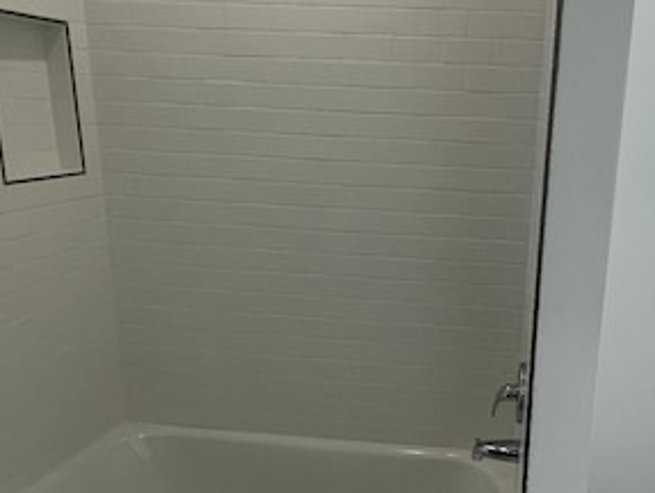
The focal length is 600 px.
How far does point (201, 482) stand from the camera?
233cm

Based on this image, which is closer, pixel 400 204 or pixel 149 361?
pixel 400 204

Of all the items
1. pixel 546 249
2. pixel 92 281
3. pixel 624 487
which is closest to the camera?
pixel 546 249

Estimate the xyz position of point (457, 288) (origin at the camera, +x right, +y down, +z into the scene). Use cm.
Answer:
(44, 14, 193)

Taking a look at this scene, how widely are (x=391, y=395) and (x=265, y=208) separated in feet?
2.53

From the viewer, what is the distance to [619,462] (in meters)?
1.86

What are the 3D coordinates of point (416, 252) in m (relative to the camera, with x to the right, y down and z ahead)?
(0.31, 0.02, 1.95)

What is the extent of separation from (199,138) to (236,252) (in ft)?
1.28

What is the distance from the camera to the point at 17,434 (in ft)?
6.52

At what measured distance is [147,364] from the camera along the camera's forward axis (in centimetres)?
236

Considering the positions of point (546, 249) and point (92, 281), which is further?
point (92, 281)

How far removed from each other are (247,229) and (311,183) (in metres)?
0.28

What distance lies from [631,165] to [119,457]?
1.97 meters

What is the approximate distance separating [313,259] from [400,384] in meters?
0.53

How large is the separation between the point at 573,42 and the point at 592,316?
0.46 meters

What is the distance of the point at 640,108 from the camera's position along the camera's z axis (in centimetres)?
160

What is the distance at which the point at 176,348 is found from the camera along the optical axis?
2.31 meters

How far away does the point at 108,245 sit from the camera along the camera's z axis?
228cm

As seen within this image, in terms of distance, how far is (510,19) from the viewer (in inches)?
67.8

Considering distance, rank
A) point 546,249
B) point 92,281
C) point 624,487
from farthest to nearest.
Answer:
1. point 92,281
2. point 624,487
3. point 546,249

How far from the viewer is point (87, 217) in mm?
2180

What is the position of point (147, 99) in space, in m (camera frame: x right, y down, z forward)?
(-0.54, -0.47, 2.12)

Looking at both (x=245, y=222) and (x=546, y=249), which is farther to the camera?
(x=245, y=222)
